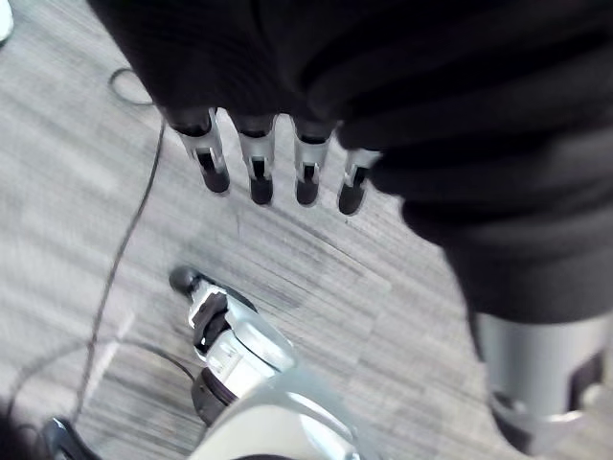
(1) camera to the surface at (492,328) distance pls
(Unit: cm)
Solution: 8.1
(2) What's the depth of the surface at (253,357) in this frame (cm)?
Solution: 33.9
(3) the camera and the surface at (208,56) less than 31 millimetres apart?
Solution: Nope
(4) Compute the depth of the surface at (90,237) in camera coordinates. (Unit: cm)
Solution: 54.3
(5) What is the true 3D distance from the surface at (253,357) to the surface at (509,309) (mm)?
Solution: 315
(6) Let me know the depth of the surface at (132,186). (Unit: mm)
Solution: 568
